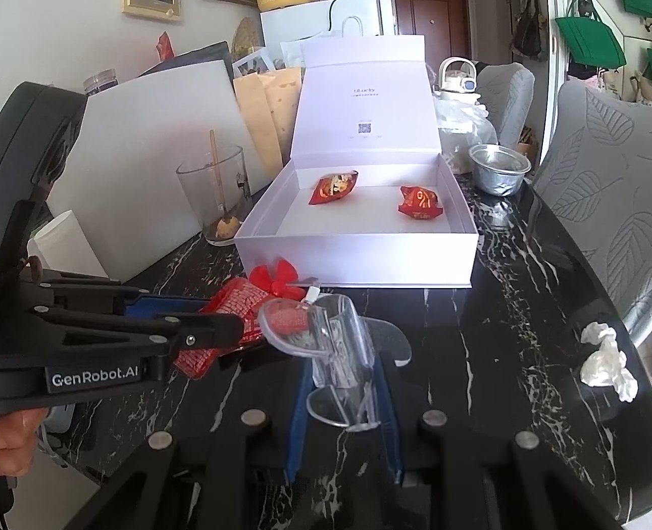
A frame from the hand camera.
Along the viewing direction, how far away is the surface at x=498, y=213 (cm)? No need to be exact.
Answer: 37 centimetres.
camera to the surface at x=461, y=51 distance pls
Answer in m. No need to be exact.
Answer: 2.97 metres.
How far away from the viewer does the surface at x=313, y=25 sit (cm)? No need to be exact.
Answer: 92 centimetres.
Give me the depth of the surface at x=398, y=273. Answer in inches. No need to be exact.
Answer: 11 inches.
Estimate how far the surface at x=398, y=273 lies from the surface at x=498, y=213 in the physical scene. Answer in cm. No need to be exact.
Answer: 20 centimetres.
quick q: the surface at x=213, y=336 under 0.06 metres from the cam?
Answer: Nope.
